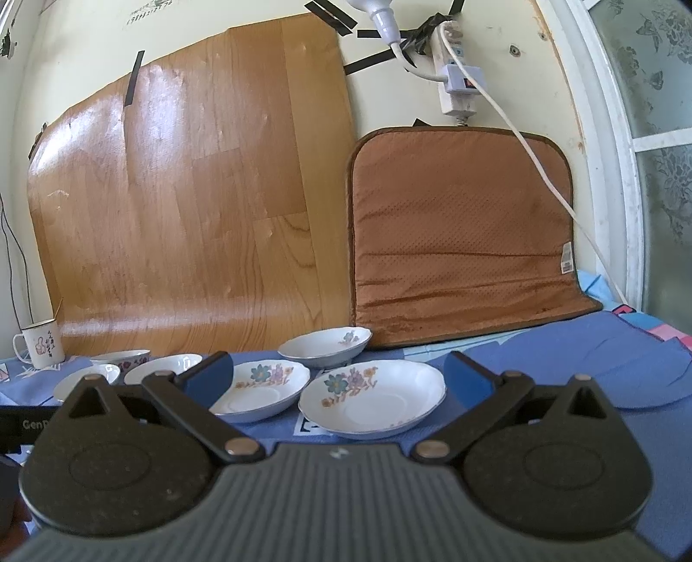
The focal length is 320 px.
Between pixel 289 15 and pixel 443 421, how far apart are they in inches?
24.18

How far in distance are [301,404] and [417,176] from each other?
340mm

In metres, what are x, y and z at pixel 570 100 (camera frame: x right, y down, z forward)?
(0.424, -0.320, 0.401)

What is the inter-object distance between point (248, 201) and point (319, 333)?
8.92 inches

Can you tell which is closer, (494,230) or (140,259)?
(494,230)

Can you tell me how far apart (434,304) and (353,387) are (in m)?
0.218

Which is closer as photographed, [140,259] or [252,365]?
[252,365]

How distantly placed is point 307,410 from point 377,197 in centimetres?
31.3

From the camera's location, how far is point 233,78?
0.435 m

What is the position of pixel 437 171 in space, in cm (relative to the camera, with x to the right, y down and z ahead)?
(14.4, -14.9, 42.5)

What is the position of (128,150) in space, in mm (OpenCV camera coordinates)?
(-384, -235, 474)

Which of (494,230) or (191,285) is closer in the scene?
(494,230)

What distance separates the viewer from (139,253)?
0.510 metres

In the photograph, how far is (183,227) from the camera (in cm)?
49.3

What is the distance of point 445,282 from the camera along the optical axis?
0.453 meters

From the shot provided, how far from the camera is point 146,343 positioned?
0.503 metres

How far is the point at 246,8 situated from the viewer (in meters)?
0.418

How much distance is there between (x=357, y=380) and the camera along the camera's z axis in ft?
0.937

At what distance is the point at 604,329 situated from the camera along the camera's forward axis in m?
0.265

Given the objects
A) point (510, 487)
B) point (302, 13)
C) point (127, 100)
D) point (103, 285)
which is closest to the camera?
point (510, 487)

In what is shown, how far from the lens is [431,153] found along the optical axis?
1.384 feet

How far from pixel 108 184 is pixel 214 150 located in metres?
0.246

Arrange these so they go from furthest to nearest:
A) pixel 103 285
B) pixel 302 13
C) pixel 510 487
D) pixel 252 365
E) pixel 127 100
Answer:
1. pixel 103 285
2. pixel 127 100
3. pixel 302 13
4. pixel 252 365
5. pixel 510 487
